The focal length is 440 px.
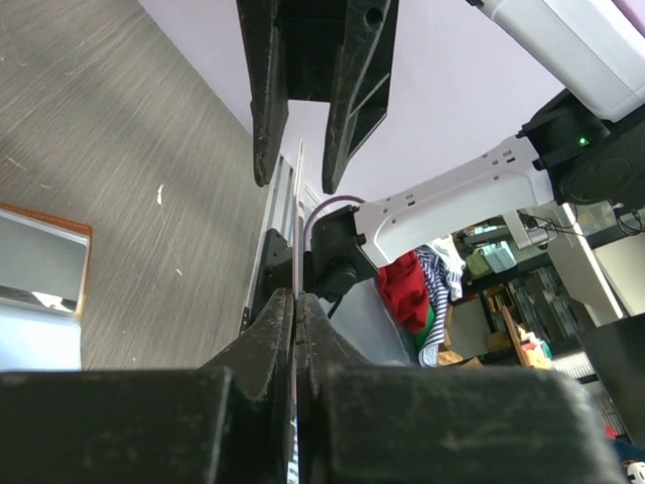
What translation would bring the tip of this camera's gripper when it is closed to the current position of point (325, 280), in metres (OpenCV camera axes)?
(0.013, 0.026, 0.352)

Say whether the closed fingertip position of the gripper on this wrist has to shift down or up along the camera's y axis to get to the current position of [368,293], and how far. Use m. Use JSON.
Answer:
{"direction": "down", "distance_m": 0.085}

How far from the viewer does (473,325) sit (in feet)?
12.241

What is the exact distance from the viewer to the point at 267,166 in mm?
214

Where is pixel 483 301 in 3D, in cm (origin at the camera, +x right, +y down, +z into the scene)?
(144.8, 54.3, 400.9)

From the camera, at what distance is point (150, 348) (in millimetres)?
364

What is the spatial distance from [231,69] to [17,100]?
372mm

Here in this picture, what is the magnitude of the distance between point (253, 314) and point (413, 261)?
52.9cm

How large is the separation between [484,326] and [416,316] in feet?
10.279

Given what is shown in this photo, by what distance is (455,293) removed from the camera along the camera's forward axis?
1066 mm

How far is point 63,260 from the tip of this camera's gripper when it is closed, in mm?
238

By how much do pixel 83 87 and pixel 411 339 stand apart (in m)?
0.816

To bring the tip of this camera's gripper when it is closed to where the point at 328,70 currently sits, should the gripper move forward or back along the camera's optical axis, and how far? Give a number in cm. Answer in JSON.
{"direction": "forward", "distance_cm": 9.8}

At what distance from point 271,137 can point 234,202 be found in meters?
0.386

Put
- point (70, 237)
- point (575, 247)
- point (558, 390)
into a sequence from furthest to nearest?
point (575, 247)
point (70, 237)
point (558, 390)

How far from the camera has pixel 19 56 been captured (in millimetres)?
373

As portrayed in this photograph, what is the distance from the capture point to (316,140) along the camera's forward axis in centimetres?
78.2

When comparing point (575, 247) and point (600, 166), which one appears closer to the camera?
point (600, 166)

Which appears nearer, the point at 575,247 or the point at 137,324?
the point at 137,324

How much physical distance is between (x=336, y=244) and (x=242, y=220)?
0.155 metres

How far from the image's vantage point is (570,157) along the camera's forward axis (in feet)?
1.327

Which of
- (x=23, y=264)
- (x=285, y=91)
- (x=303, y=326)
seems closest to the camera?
(x=303, y=326)

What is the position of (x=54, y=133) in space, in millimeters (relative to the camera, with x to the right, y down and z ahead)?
(-238, -96, 372)

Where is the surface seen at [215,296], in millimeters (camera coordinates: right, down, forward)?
(-117, 60, 468)

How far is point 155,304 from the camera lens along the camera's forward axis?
390mm

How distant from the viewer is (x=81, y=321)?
31.8 centimetres

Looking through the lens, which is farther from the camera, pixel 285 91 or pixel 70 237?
pixel 70 237
